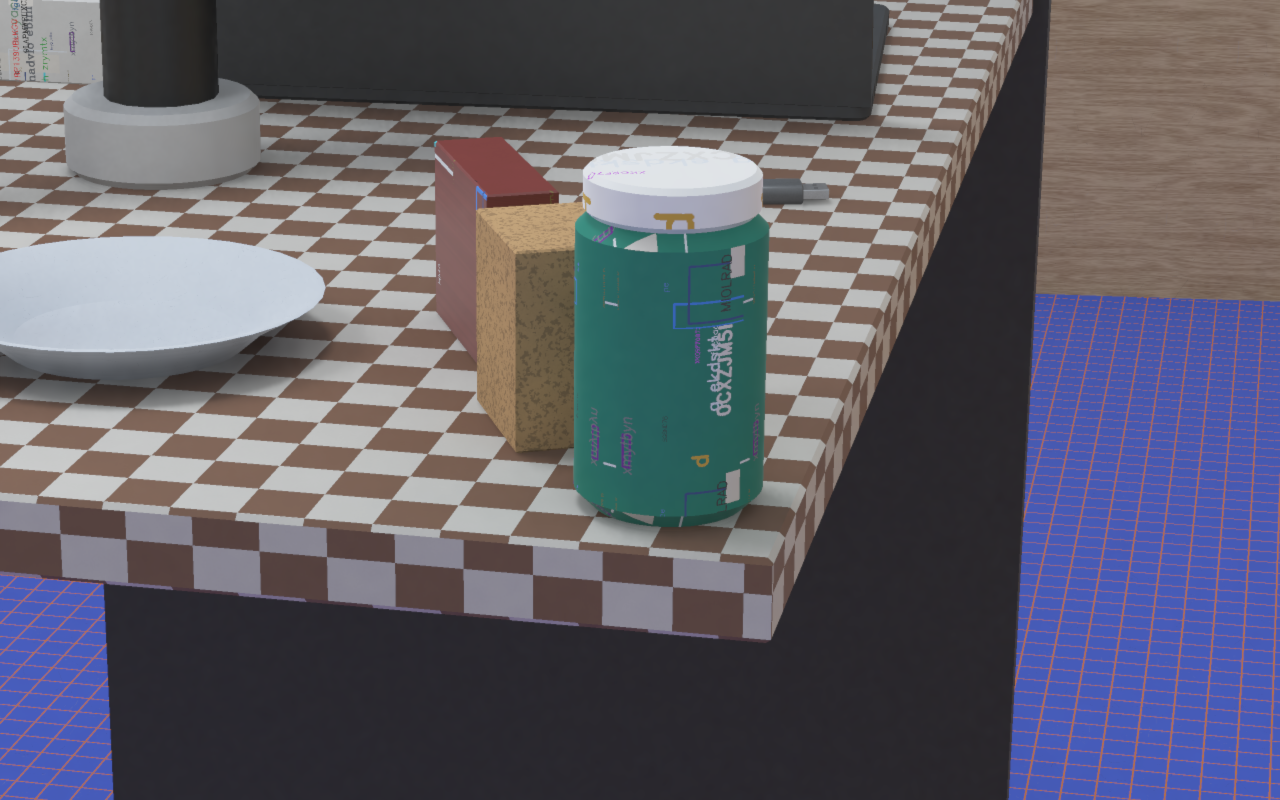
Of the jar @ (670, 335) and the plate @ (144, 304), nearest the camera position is the jar.
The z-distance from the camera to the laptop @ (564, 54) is 1.59m.
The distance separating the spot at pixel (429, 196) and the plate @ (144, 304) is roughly 0.21m.
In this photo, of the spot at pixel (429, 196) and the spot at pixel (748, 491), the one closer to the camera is the spot at pixel (748, 491).
